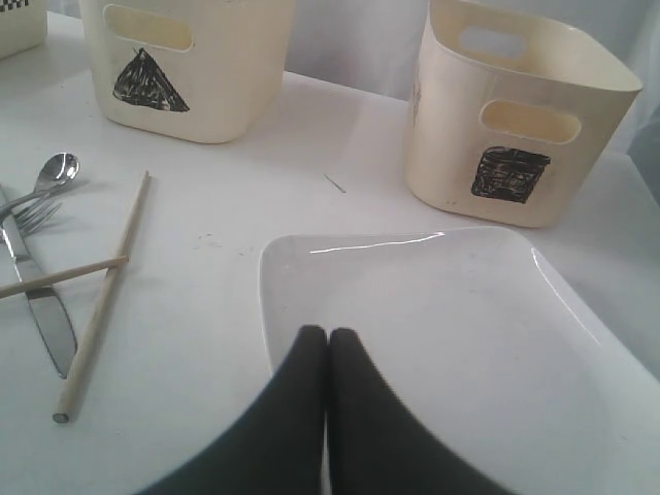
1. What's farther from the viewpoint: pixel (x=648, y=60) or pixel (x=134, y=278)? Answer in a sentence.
Pixel (x=648, y=60) is farther.
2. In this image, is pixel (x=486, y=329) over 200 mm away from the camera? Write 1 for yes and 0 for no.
1
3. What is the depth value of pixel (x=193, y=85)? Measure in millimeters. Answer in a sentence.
It's about 443 mm away.
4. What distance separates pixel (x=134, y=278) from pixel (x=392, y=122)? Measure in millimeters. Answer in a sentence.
That's roughly 394 mm.
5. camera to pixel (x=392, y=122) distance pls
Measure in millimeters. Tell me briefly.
Depth: 635 mm.
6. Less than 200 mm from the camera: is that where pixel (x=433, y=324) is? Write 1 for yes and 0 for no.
0
